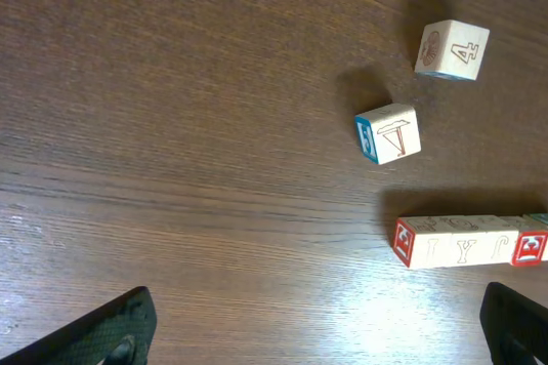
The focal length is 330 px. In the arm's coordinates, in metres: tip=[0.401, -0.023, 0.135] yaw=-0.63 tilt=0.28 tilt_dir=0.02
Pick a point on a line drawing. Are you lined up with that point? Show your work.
Line drawing: pixel (391, 129)
Where the gripper would land: (272, 175)
Offset right in the image ~ 0.072 m
Offset up in the image ~ 0.034 m
Image right, in the arm's axes = (cos(yaw), sin(yaw)) = (cos(-0.63), sin(-0.63)) = (0.808, -0.589)
Image up, in the arm's axes = (-sin(yaw), cos(yaw)) = (0.589, 0.808)
Move = offset right * image right + offset up * image up = 0.072 * (0.808, -0.589) + 0.034 * (0.589, 0.808) = (0.078, -0.015) m
New position = tip + move = (0.401, -0.023) + (0.078, -0.015) = (0.479, -0.038) m
Length of the move = sqrt(0.078**2 + (-0.015)**2) = 0.079 m
Lined up (within 0.02 m)? 0.079 >= 0.02, so no
